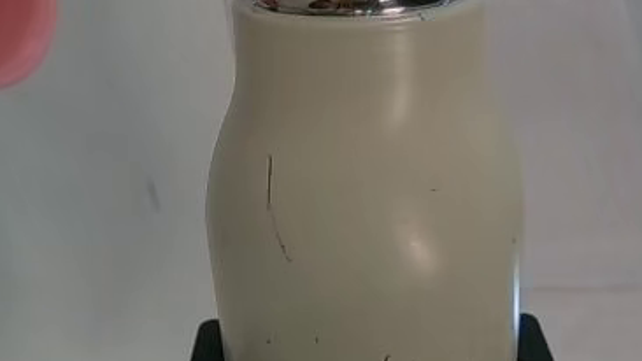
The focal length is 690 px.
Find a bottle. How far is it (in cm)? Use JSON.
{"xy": [365, 205], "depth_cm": 11.9}
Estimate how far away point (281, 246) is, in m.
0.12
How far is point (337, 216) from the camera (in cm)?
11.9
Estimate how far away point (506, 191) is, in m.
0.13
